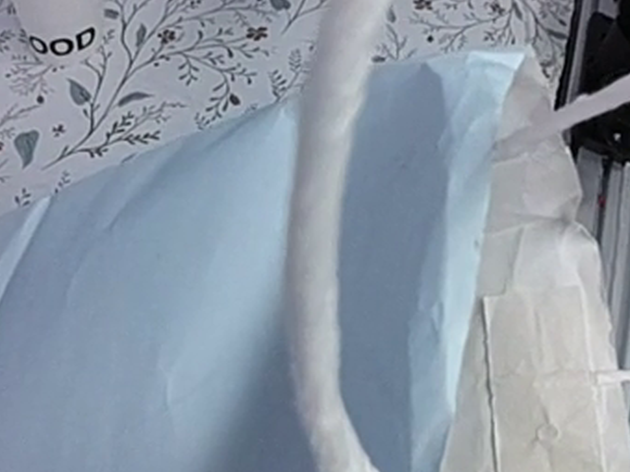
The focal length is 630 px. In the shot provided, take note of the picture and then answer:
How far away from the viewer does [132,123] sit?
446mm

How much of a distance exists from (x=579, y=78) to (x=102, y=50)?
1.358ft

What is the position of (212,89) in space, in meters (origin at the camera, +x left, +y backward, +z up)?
(0.080, -0.471, 0.111)

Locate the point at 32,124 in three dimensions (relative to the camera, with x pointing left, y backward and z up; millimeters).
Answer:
(212, -437, 80)

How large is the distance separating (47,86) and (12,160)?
0.073 m

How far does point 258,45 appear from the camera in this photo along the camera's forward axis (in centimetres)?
50.3

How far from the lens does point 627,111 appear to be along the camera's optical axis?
491 mm

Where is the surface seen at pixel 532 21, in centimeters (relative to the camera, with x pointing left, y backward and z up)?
(-20.9, -56.4, 21.0)

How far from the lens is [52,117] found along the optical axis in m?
0.442

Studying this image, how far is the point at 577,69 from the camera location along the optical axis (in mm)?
529

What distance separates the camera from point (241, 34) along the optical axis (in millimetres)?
506

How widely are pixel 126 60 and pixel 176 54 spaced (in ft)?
0.134

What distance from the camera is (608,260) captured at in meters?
0.422

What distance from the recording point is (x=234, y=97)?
468 millimetres

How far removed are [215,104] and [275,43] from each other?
83mm

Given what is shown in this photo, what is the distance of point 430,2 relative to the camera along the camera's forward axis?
22.00 inches
